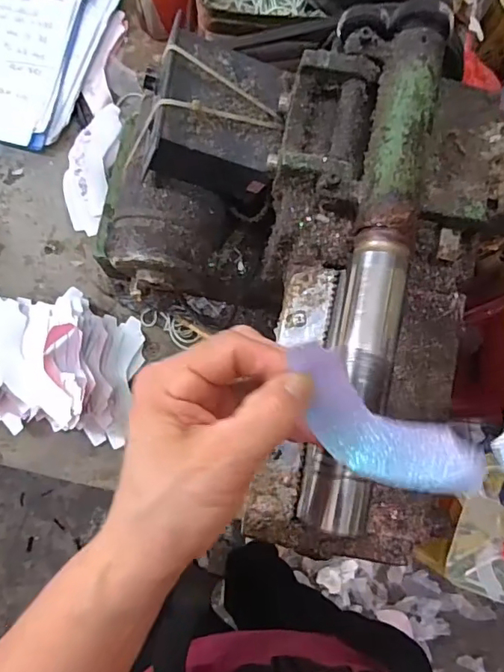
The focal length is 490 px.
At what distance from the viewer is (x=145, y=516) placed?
19.6 centimetres

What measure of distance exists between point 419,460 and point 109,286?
0.400 meters

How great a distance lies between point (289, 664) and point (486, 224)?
30.3 centimetres

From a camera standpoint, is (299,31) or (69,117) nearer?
(299,31)

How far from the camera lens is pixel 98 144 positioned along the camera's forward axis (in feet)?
1.722

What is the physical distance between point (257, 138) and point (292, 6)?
0.703ft

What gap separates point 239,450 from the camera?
0.640 feet

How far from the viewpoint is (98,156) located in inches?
20.66

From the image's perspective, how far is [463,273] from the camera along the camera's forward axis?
341mm

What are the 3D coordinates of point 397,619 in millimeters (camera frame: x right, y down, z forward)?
(352, 687, 1165)

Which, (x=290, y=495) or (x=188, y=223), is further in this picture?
(x=188, y=223)

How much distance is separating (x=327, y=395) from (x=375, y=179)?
0.495 feet

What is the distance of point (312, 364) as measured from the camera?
22.3 centimetres

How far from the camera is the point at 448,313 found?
0.339 m

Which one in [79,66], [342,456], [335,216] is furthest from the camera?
[79,66]

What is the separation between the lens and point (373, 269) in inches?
11.77

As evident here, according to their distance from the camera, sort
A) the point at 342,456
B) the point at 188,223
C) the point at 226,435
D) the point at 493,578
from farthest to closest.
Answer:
1. the point at 493,578
2. the point at 188,223
3. the point at 342,456
4. the point at 226,435

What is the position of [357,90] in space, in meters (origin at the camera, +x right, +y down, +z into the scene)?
(0.068, -0.159, 0.331)

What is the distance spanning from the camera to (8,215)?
54.3 centimetres

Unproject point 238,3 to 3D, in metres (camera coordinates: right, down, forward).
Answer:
(-0.013, -0.319, 0.492)

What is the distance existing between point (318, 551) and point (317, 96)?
0.989 feet

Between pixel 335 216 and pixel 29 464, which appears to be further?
pixel 29 464

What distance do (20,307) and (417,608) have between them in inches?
45.40
